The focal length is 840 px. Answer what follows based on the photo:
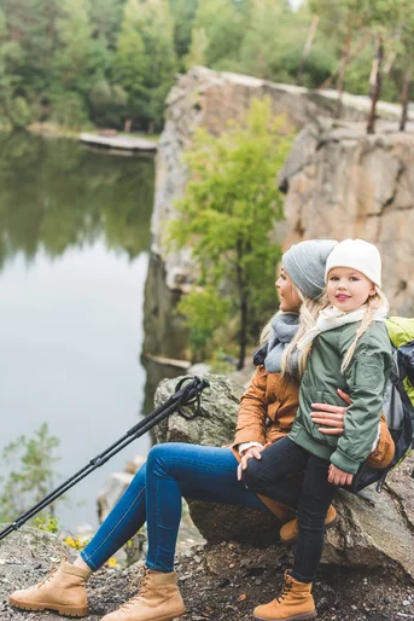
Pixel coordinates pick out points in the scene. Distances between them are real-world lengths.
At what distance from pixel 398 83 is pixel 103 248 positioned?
19.9 m

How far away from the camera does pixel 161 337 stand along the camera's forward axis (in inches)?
1137

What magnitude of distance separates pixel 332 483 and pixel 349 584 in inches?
32.3

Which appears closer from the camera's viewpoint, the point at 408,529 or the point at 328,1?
the point at 408,529

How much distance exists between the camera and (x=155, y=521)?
4.02 m

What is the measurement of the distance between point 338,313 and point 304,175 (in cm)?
2185

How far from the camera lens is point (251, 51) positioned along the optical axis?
201 feet

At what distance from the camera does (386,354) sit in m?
3.62

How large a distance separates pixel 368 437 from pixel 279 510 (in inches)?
31.0

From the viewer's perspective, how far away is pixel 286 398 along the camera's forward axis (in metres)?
4.03

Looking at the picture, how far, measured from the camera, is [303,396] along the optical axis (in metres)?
3.80

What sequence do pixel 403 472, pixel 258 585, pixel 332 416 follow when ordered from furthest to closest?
pixel 403 472 > pixel 258 585 > pixel 332 416

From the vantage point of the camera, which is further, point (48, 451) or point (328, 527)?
point (48, 451)

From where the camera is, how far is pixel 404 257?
20.5 metres

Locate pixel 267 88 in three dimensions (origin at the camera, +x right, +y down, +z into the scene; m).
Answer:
(2.49, -9.13, 34.46)

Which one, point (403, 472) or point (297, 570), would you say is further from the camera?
point (403, 472)

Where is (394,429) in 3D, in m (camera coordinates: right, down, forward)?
(0.85, 0.54, 3.79)

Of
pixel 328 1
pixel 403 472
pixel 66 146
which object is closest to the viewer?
pixel 403 472

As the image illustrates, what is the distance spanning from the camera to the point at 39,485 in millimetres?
14498

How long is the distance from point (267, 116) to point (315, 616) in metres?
26.8

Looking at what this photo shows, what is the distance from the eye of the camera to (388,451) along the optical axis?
370cm

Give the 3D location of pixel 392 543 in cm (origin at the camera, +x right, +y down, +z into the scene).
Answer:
(97, 121, 435)

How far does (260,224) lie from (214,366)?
5.26 metres
